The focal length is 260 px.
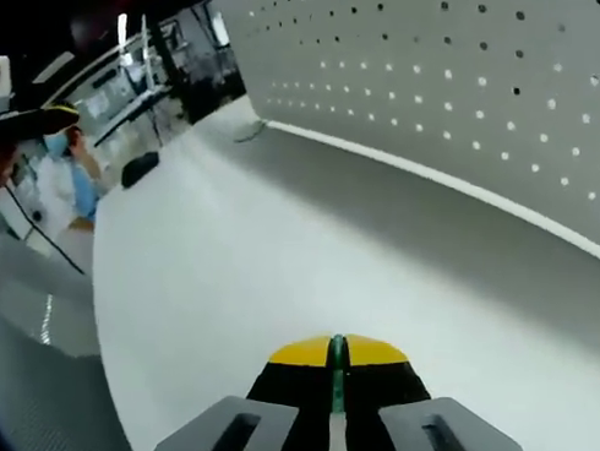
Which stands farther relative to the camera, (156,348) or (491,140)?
(156,348)

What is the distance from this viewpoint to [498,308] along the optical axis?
122 mm

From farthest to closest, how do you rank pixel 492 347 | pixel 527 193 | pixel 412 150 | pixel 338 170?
pixel 338 170 → pixel 412 150 → pixel 527 193 → pixel 492 347

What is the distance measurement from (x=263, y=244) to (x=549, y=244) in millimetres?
239

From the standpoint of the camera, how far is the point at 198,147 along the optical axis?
0.435 meters

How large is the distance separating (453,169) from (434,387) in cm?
17.0

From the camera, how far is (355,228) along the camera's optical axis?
20.4cm

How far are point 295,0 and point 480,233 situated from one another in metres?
0.266

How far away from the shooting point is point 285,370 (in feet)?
0.252

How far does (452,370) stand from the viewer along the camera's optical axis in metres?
0.111

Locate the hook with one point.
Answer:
(337,360)

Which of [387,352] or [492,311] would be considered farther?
[492,311]

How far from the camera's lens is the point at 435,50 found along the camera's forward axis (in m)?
0.129

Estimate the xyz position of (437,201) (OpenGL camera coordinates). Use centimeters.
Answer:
(11.5, 2.0, -19.5)

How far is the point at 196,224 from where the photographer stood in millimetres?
274

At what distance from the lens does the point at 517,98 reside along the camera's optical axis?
105 mm

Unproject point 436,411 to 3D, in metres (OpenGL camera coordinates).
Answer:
(0.032, -0.048, -0.047)

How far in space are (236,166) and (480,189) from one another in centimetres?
28.9
